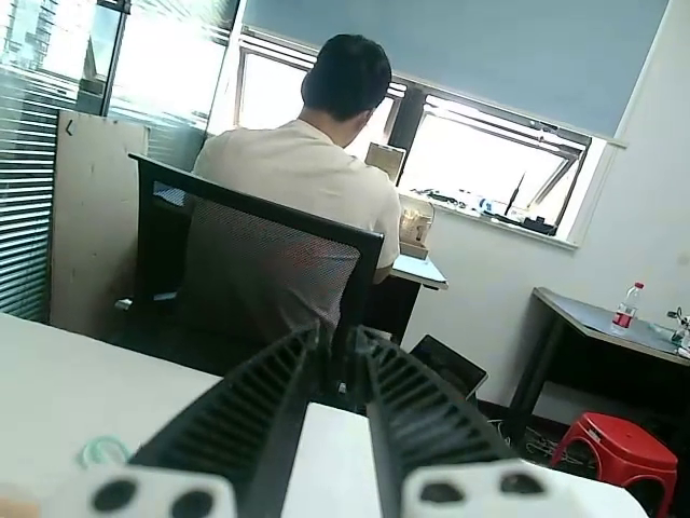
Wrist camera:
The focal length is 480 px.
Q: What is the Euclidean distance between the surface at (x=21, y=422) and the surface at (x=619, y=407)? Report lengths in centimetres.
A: 274 centimetres
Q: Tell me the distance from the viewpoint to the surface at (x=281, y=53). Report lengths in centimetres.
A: 243 centimetres
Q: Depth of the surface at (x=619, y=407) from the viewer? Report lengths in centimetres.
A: 253 centimetres
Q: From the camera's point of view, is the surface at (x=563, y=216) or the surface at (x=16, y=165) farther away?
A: the surface at (x=563, y=216)
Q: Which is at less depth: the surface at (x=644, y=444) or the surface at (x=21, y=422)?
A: the surface at (x=21, y=422)
